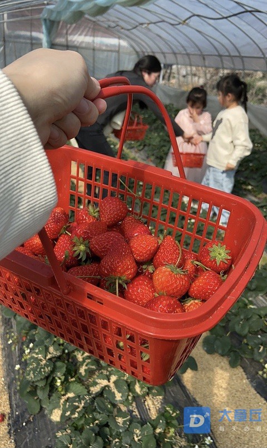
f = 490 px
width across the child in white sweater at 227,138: 36.7 cm
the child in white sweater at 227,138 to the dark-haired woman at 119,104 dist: 75.5 cm
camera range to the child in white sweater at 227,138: 321.5 cm
